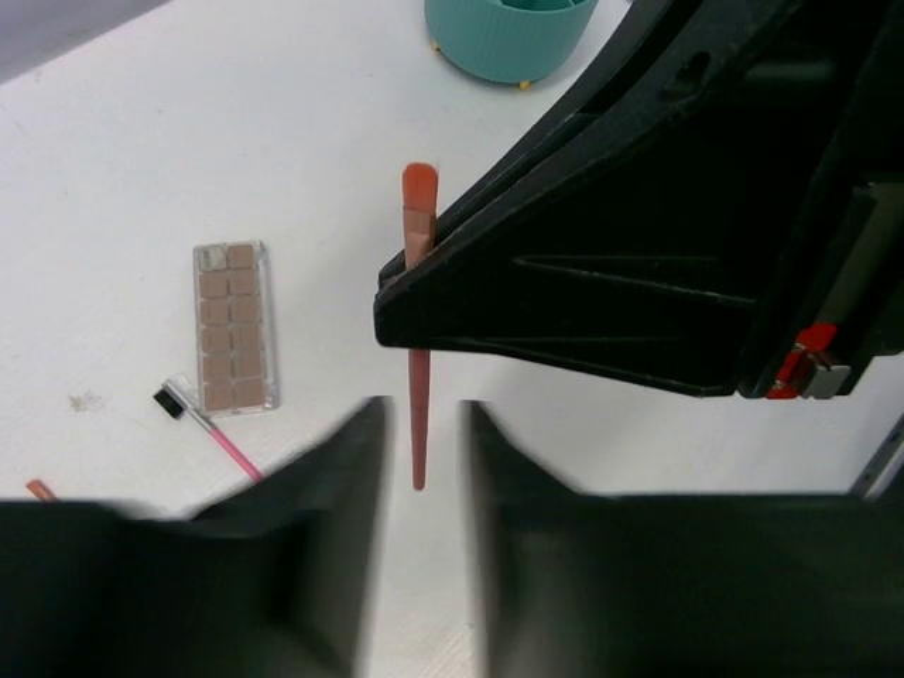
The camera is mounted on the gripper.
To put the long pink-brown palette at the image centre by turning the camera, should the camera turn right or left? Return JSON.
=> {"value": "left"}
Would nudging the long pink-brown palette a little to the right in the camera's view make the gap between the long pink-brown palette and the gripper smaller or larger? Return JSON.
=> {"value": "smaller"}
